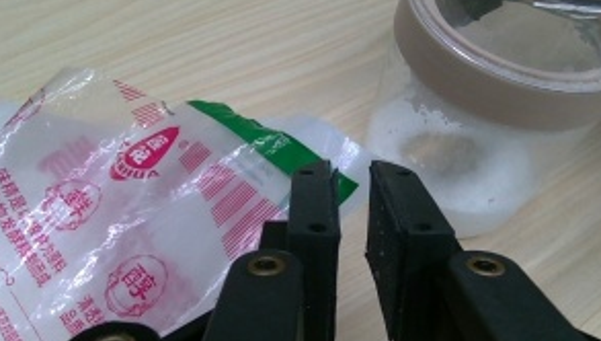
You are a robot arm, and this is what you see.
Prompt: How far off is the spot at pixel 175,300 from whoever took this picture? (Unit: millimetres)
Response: 133 millimetres

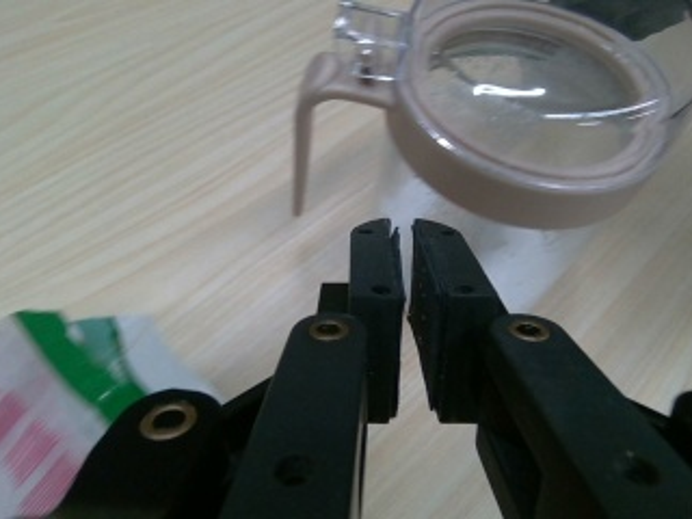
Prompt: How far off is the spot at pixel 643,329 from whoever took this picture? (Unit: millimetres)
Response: 195 millimetres

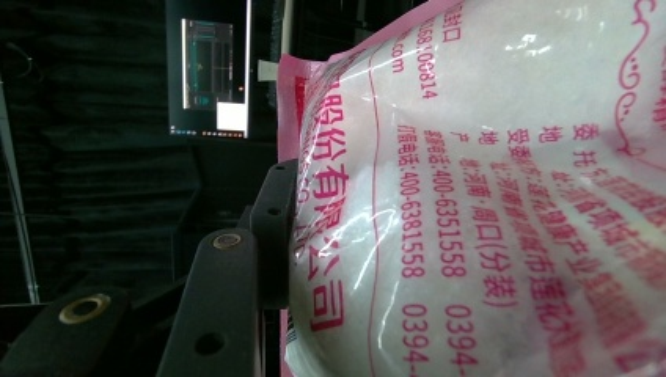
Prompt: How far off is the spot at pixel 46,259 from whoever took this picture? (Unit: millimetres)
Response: 2295 millimetres

